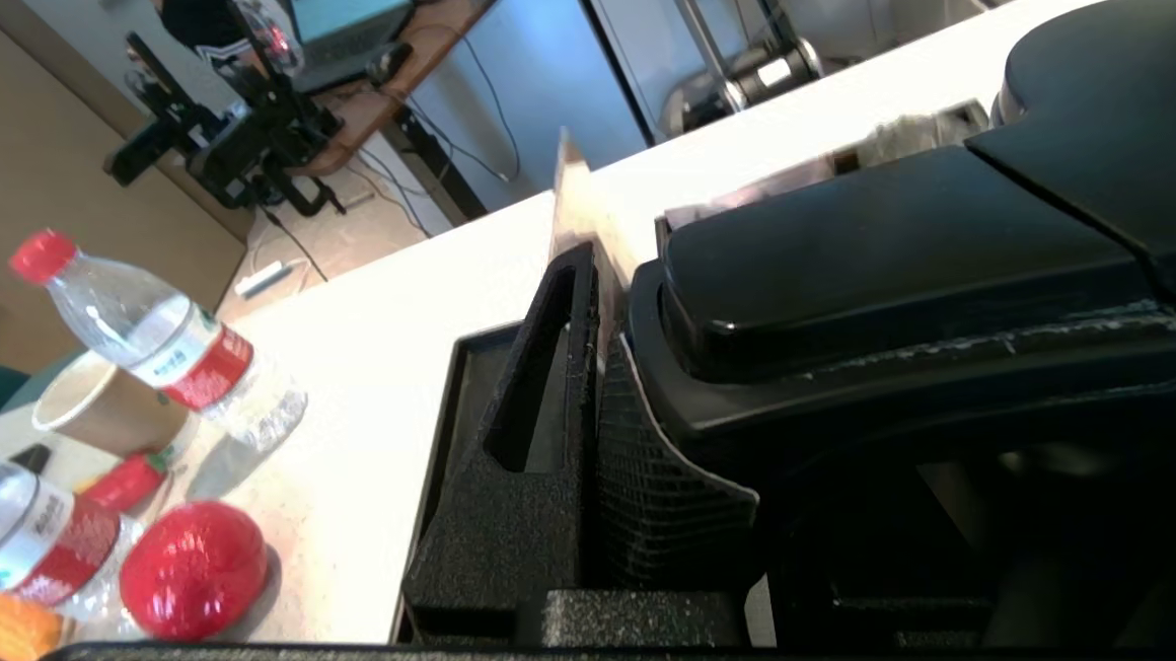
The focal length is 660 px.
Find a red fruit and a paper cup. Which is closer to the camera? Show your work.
Red fruit: pixel (195, 563), depth ≈ 38.5 cm
Paper cup: pixel (100, 409), depth ≈ 50.9 cm
Comparison: 38.5 < 50.9
Closer: red fruit
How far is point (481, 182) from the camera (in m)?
1.933
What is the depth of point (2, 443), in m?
0.704
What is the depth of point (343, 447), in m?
0.487
